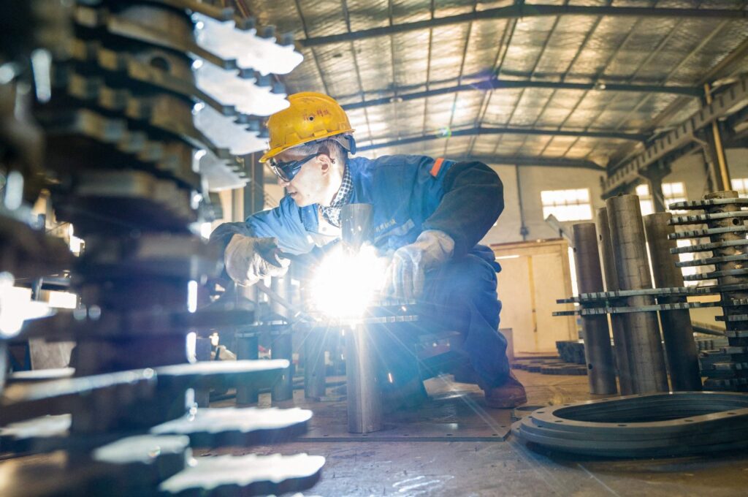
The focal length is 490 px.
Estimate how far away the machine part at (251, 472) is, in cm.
76.2
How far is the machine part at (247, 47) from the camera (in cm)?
87.4
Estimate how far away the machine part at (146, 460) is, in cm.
70.0
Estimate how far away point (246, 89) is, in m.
0.923
